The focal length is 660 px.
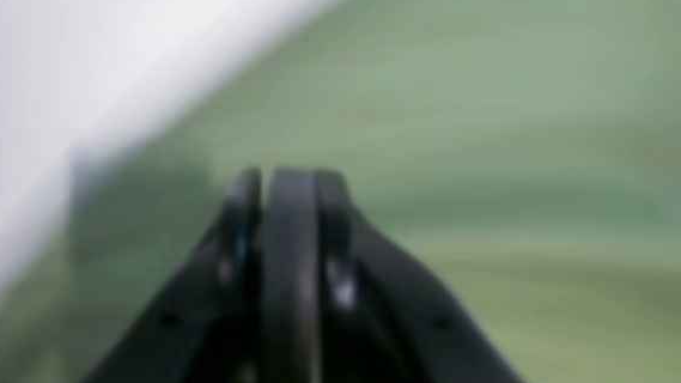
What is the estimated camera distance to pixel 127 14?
0.618ft

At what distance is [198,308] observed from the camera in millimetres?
84

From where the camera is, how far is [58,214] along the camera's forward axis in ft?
0.611

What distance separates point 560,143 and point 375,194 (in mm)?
55

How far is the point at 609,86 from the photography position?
198mm

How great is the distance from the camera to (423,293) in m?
0.088

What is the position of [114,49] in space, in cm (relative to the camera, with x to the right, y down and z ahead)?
(-6.5, -4.0, 19.0)

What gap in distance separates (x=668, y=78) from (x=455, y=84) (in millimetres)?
63

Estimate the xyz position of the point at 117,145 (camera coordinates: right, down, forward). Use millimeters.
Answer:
(-64, -13, 188)

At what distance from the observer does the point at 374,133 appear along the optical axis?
184mm

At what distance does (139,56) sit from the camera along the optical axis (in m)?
0.191

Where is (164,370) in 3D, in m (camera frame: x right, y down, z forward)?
(-0.020, 0.020, 0.072)

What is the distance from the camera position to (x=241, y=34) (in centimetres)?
19.1

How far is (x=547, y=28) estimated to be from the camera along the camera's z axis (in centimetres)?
19.7
